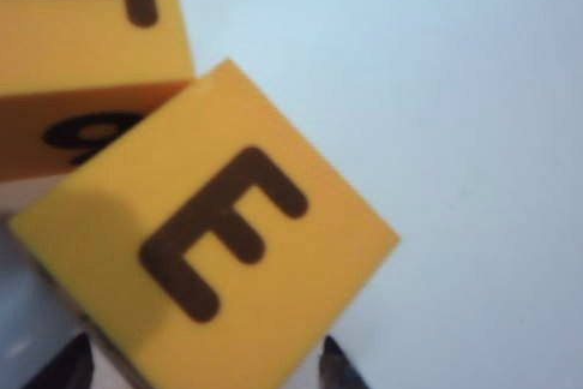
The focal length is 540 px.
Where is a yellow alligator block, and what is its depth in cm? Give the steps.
Location: (209, 241)
Endpoints: (120, 139), (308, 350)
Size in pixels = sqrt((308 - 120)**2 + (350 - 139)**2) = 283 px
Real size ~ 4.8 cm
Distance = focal length * real size / size in pixels = 540 * 4.8 / 283 = 9.2 cm
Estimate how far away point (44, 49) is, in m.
0.10
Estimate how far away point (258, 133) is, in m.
0.10
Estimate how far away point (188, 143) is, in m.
0.10
